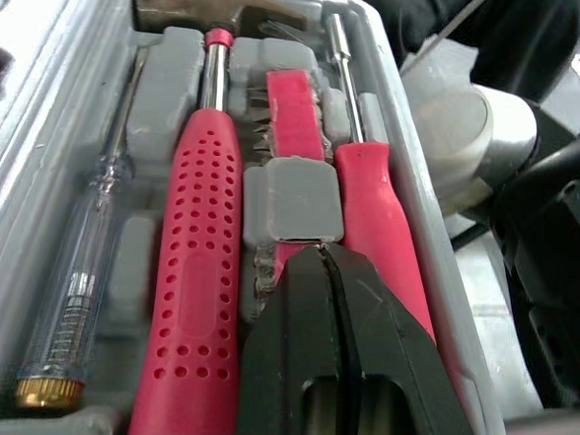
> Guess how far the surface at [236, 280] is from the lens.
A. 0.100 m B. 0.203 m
A
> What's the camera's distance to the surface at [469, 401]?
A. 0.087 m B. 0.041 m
A
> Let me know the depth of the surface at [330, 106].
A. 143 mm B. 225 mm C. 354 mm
A
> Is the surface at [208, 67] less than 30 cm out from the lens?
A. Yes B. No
A
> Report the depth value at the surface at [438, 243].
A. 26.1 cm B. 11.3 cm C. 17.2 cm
B
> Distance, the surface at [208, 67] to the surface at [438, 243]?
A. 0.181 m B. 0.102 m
B
